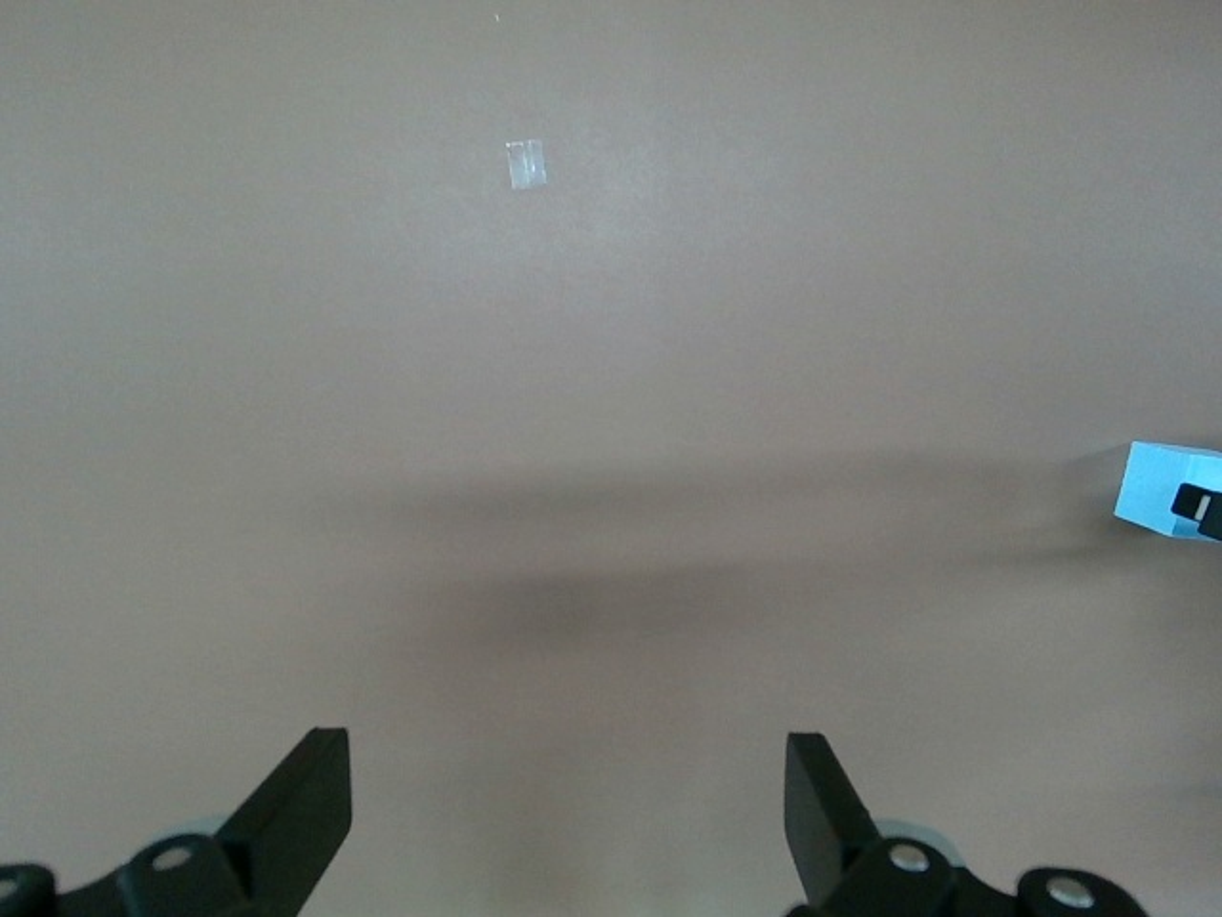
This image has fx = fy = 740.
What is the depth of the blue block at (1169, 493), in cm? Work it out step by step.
Actual size ≈ 6.2 cm
Opposite edges: (1159, 532), (1181, 447)
Size in the image = √((1181 − 1159)² + (532 − 447)²) = 88 px
Depth = focal length × actual size / size in the image = 740 × 6.2 / 88 = 52.1 cm
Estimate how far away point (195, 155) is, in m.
0.50
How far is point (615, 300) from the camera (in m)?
0.53
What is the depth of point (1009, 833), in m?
0.64
